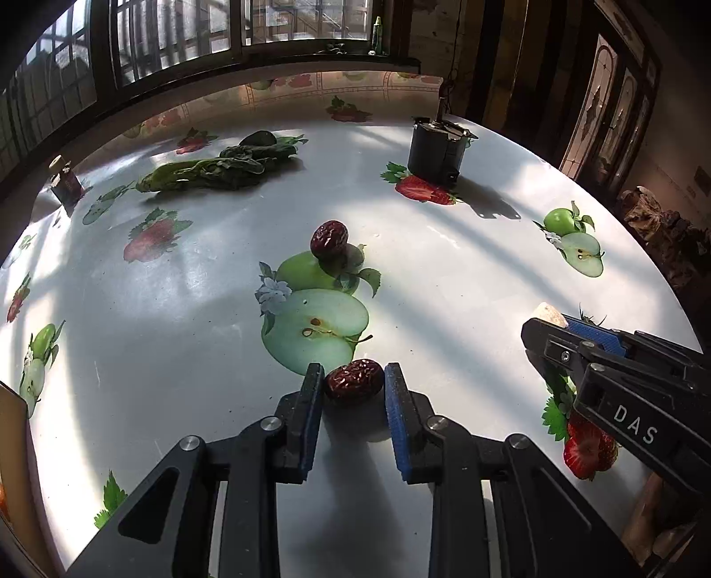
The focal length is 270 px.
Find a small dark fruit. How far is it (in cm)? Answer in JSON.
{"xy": [351, 384], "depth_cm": 11.0}
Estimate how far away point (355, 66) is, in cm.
81.1
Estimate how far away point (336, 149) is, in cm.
29.9
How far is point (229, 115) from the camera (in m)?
0.357
